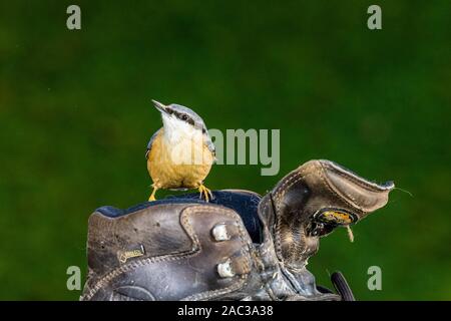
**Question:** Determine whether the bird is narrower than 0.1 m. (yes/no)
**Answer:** Yes.

